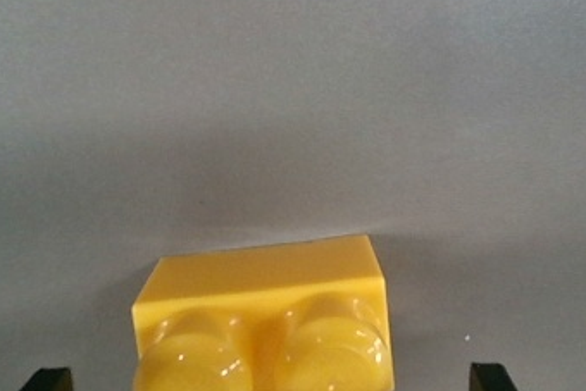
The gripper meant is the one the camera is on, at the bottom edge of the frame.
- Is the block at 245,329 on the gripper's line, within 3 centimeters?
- Yes.
